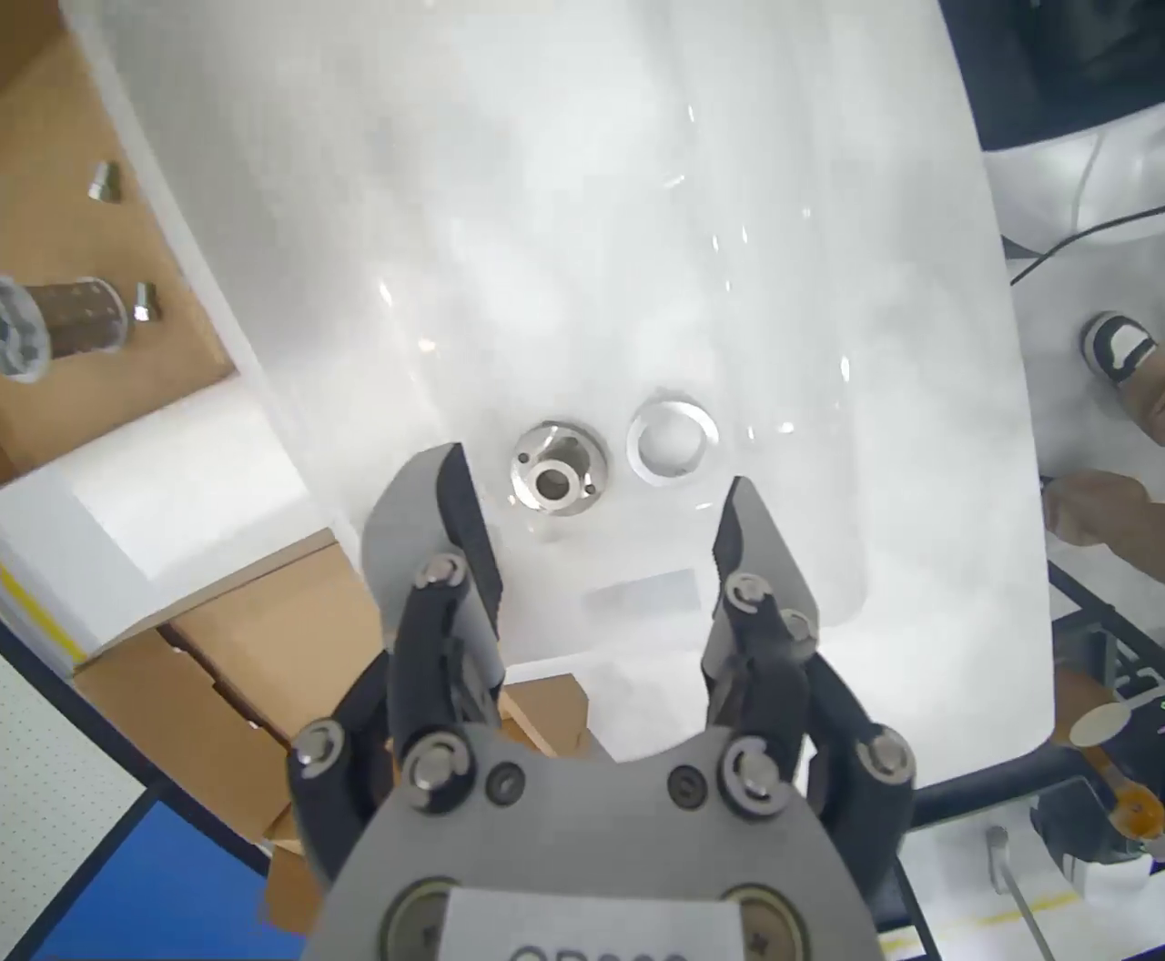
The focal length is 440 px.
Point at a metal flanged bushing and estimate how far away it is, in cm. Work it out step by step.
Location: (556, 465)
Endpoints: (512, 461), (607, 476)
Span in the image = sqrt((607 - 512)^2 + (476 - 461)^2) = 96 px
Physical span ≈ 5.5 cm
Distance from the camera = focal length * physical span / span in the image = 440 * 5.5 / 96 = 25.2 cm
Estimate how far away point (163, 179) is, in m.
0.14
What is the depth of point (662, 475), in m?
0.25
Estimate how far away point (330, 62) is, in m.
0.19
